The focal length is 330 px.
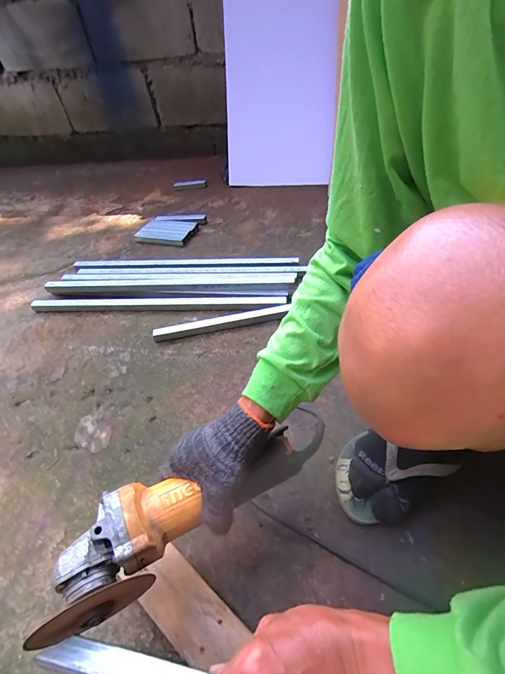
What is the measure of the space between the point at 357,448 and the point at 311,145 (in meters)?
1.259

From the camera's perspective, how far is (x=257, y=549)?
416 millimetres

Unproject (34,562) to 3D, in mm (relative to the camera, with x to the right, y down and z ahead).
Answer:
(-286, 296, 432)

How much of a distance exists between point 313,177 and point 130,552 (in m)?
1.427

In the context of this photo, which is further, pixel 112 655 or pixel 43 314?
pixel 43 314

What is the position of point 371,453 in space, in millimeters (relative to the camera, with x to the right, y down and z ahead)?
(165, 161, 455)

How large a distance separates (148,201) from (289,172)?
56.2 centimetres

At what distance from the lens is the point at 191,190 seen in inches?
47.10

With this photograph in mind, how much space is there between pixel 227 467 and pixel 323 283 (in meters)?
0.217

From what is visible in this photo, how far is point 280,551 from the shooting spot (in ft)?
1.354

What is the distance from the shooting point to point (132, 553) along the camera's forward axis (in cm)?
29.4

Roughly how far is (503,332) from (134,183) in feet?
4.816

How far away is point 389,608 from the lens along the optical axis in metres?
0.371

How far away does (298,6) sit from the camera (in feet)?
3.739

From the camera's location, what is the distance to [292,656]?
0.787 ft

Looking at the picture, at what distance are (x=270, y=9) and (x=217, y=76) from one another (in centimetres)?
26.2

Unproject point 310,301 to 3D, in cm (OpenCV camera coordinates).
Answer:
(6.4, -3.9, 36.3)

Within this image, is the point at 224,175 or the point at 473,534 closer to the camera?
the point at 473,534

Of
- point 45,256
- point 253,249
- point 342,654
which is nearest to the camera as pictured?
point 342,654

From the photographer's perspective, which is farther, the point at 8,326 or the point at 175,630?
the point at 8,326

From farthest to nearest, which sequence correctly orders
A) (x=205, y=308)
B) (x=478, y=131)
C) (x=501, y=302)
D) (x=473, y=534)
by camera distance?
(x=205, y=308) > (x=473, y=534) > (x=478, y=131) > (x=501, y=302)

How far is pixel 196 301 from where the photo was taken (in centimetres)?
74.5

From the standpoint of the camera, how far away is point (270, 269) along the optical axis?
789 mm
